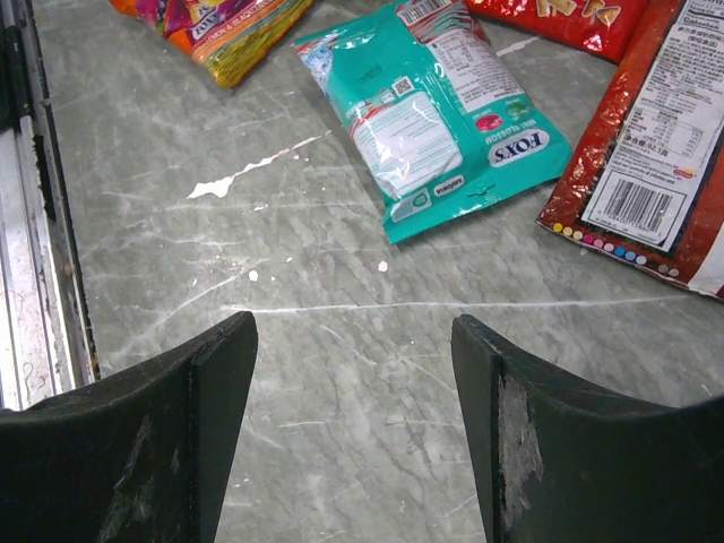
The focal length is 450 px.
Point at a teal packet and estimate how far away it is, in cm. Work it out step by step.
Position in the image: (450, 138)
Edge pixels: (356, 143), (506, 70)
Span in the image = √((506 - 356)² + (143 - 70)²) = 167 px
Actual span ≈ 11.7 cm
Depth = focal length × actual span / span in the image = 450 × 11.7 / 167 = 31.5 cm
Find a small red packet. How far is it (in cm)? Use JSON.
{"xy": [596, 27], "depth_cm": 30.9}
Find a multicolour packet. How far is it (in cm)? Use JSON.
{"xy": [227, 34], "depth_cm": 35.0}
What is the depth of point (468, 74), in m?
0.298
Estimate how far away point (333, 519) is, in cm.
27.3
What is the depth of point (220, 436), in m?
0.109
